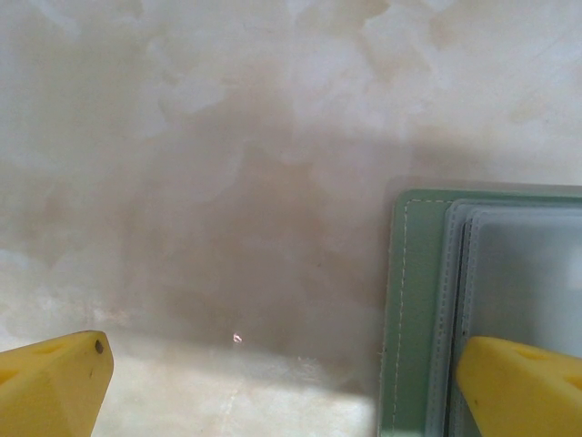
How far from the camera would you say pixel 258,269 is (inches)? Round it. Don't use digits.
Four inches.
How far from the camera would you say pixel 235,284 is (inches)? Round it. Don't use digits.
Four inches.
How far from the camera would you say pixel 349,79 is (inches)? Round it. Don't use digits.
Four inches.
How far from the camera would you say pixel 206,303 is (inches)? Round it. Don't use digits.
Four inches.
